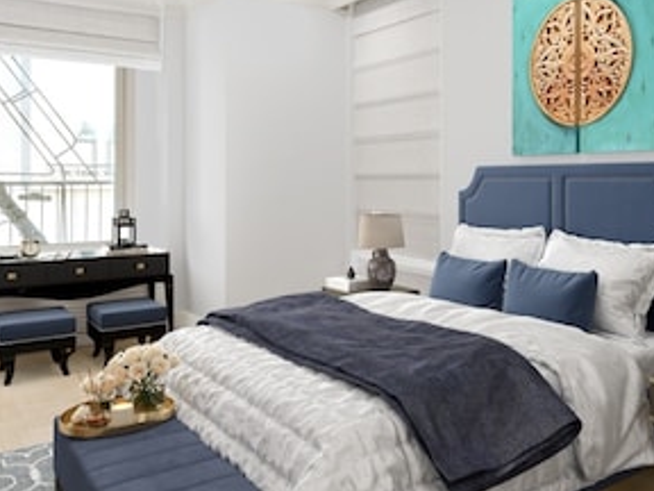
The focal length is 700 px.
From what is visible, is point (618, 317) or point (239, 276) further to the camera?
point (239, 276)

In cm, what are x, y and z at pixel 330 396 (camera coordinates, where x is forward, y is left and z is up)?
(239, -3, -50)

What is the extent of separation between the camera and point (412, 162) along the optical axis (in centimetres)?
503

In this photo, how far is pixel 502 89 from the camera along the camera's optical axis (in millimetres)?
4108

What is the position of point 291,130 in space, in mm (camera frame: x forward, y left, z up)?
(5645, 253, 920)

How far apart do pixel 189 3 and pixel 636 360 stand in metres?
4.76

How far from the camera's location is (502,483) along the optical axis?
2.26 metres

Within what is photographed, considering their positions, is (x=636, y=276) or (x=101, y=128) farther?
(x=101, y=128)

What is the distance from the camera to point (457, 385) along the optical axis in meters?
2.34

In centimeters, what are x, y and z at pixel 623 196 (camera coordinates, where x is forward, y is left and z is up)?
(333, -150, 24)

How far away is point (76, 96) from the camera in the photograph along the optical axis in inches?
245

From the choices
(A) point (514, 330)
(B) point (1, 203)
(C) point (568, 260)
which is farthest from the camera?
(B) point (1, 203)

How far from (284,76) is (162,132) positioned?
1355 millimetres

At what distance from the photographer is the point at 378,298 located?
12.2 ft

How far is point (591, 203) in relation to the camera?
3500 millimetres

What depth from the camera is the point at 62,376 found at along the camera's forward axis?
5.28 metres

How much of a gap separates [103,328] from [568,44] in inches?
147

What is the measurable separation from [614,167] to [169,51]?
13.7 feet

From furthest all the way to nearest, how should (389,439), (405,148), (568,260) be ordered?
(405,148), (568,260), (389,439)

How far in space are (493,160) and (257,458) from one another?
2.52m

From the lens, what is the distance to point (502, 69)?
13.5 feet

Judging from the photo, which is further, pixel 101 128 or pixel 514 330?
pixel 101 128

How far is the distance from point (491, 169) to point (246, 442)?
2.40 meters
